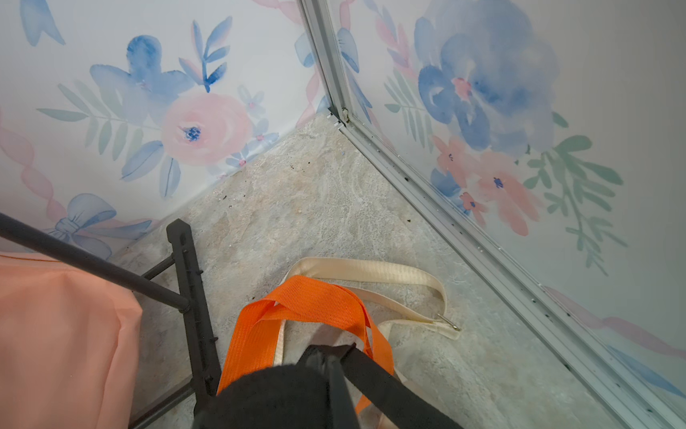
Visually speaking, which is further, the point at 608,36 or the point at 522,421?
the point at 522,421

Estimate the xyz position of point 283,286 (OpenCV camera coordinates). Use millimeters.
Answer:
(-66, 74, 291)

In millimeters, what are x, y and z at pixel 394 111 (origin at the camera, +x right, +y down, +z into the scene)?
(74, -141, 404)

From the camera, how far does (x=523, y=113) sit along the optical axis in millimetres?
222

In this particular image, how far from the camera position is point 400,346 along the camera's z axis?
0.296 meters

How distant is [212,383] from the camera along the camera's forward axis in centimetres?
30.5

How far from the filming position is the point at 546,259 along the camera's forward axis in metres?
0.294

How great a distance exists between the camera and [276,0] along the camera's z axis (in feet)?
1.288

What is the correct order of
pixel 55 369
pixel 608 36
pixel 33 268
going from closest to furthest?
1. pixel 608 36
2. pixel 55 369
3. pixel 33 268

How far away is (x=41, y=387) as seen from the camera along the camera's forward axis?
0.806 ft

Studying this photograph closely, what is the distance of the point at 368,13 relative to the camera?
324mm

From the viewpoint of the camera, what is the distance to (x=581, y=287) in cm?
26.9

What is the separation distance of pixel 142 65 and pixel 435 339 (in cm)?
49.2

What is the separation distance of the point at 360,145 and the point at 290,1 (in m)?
0.225

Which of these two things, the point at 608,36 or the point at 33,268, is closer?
the point at 608,36

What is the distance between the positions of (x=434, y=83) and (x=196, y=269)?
1.315ft

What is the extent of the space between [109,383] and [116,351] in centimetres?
3.4

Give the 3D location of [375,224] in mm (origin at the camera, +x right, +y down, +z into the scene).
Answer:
(43, 13, 381)

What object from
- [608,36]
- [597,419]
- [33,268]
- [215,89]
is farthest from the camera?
[215,89]

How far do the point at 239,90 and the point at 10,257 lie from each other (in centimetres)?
34.7

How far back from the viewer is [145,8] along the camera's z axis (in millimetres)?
324

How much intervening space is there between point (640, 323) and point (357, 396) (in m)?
0.245

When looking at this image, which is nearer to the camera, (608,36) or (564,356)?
(608,36)
